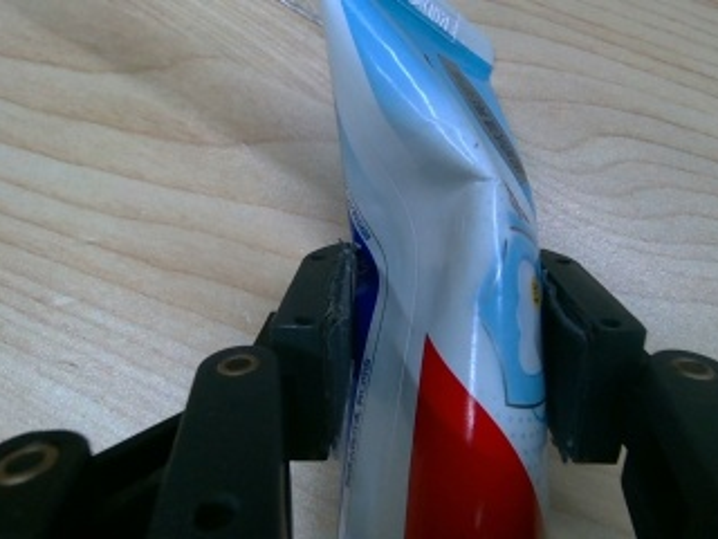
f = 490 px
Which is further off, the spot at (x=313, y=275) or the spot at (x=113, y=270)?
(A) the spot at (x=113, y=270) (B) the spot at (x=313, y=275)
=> A
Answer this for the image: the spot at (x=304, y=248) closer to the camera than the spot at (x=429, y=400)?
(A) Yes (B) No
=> B
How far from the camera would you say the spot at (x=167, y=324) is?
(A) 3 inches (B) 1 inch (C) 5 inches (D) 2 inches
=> C
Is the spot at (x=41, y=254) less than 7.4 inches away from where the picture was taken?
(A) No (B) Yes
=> B
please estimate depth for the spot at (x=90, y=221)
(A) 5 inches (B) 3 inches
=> A
